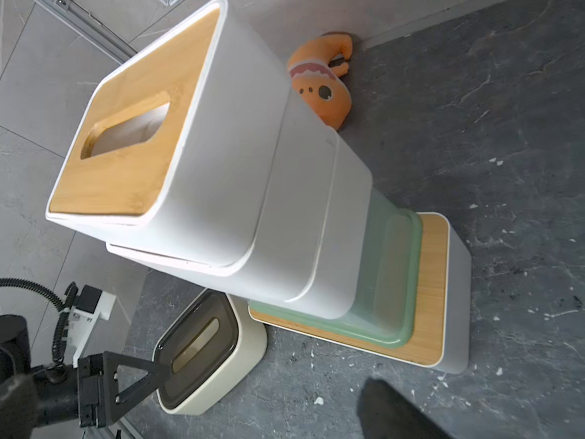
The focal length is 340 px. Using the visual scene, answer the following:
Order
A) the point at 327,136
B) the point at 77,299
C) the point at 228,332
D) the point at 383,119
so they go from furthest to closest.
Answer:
1. the point at 383,119
2. the point at 228,332
3. the point at 77,299
4. the point at 327,136

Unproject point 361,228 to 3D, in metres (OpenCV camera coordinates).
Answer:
(0.047, 0.006, 0.274)

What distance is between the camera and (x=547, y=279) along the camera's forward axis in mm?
391

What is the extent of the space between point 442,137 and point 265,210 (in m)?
0.371

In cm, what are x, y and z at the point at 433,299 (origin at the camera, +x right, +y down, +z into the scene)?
(11.5, 6.4, 33.9)

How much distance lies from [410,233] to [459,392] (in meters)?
0.159

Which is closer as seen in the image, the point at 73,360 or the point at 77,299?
the point at 73,360

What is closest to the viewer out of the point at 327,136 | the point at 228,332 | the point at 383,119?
the point at 327,136

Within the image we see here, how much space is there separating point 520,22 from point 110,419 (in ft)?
2.084

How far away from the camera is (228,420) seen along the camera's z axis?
512 millimetres

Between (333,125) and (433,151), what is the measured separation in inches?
5.21

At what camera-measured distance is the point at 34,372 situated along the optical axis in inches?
12.48

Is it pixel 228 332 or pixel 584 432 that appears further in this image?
pixel 228 332

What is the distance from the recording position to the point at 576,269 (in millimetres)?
384

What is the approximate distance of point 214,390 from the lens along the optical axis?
49.2cm

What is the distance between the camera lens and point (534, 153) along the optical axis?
0.430 metres

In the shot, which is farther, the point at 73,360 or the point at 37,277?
the point at 37,277

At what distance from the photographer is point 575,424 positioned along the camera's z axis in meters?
0.353

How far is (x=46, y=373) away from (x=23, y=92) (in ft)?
1.804

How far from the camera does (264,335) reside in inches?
19.92

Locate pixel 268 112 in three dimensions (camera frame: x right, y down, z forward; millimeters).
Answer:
(-14, -55, 185)

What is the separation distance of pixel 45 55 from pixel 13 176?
256mm

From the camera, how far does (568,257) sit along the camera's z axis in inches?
15.32
